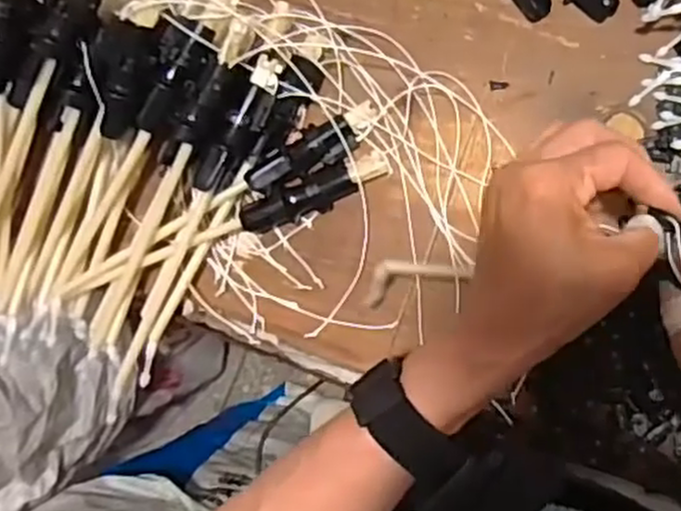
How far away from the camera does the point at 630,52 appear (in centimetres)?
40.8

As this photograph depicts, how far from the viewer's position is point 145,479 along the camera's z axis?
82.9 cm

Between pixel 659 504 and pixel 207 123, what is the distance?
0.32 metres

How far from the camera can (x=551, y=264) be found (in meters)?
0.29

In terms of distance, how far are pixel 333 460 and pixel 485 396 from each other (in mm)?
68

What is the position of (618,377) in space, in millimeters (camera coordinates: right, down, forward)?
(156, 69, 390)

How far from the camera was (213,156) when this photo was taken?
0.43 meters

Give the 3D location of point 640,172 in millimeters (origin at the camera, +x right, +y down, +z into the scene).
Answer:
(131, -36, 296)

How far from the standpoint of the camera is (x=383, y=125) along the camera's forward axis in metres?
0.44

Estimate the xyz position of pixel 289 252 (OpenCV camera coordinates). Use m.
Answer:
(-0.025, -0.003, 0.453)

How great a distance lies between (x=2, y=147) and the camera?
0.47 meters

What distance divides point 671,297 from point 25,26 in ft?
1.17

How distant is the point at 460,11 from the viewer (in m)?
0.44

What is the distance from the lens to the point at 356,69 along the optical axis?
0.45 metres

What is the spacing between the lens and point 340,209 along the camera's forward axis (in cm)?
45.3
